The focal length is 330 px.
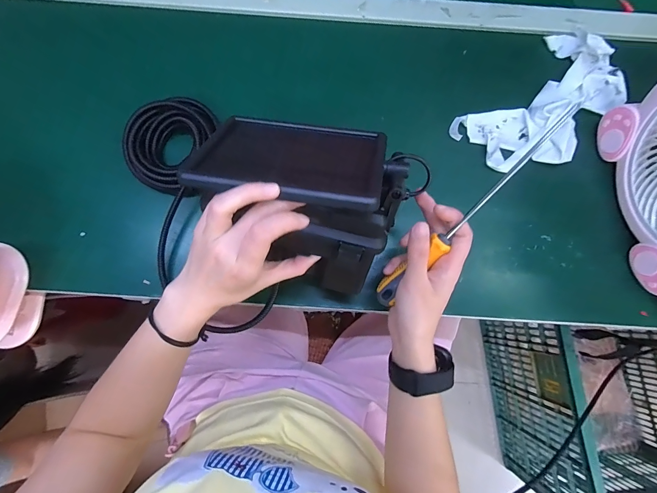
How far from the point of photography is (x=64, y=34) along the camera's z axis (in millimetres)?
597

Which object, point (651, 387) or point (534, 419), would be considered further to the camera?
point (651, 387)

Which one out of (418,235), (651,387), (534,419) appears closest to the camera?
(418,235)

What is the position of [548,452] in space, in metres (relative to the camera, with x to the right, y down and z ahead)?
(0.516, 0.481, 0.779)

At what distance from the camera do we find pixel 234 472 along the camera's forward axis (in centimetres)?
25.4

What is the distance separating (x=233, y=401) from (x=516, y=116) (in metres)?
0.54

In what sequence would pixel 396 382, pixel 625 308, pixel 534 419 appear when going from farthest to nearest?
pixel 534 419
pixel 625 308
pixel 396 382

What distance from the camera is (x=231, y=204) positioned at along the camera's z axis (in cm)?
24.5

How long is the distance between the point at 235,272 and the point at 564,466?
0.90 metres

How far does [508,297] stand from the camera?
0.42 metres

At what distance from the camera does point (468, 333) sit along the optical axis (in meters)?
1.08

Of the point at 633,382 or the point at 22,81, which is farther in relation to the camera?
the point at 633,382

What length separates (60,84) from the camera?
657mm

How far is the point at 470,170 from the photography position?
1.439 feet

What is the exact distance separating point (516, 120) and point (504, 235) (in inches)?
6.08

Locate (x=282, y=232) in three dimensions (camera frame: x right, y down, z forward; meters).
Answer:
(-0.034, -0.010, 0.250)

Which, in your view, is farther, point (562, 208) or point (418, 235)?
point (562, 208)

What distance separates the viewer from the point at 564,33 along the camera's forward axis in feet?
1.51

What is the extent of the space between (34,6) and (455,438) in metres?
1.40

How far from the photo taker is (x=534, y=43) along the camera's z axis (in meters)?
0.47

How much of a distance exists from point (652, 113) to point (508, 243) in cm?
20.3

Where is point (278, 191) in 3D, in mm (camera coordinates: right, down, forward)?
(-38, -42, 254)

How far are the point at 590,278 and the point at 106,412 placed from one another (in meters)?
0.56
